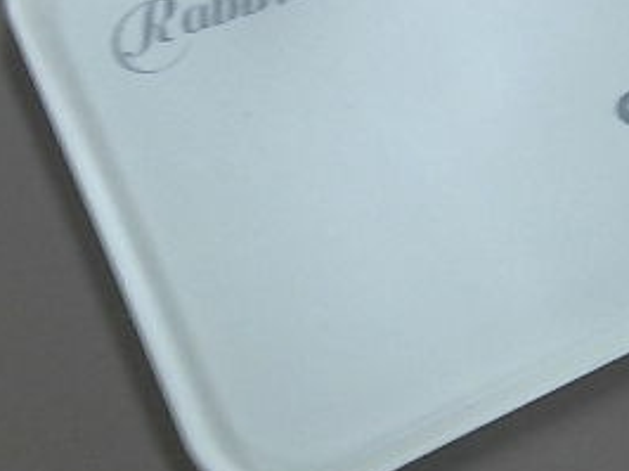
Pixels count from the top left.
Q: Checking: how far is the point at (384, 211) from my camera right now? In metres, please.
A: 0.374 metres.
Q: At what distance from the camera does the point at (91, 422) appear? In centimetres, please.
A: 33.5 centimetres.
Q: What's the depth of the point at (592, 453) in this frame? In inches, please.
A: 13.9 inches.
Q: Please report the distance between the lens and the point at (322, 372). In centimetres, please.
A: 34.9 centimetres.
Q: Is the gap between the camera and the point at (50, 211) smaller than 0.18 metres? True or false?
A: False.
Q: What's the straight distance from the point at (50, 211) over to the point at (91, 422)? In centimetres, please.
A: 7.0 centimetres.
